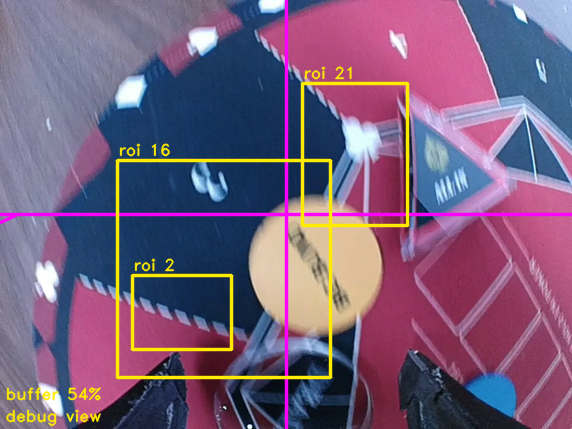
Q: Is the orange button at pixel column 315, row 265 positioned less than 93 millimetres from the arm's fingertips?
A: yes
